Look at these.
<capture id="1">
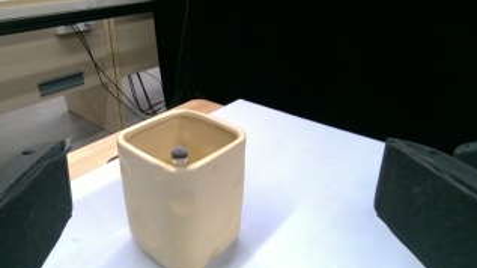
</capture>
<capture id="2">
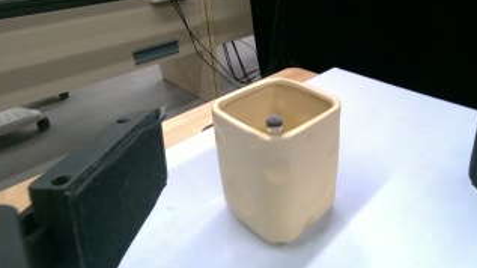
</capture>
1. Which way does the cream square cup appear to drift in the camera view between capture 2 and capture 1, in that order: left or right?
Left.
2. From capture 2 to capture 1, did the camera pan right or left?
Right.
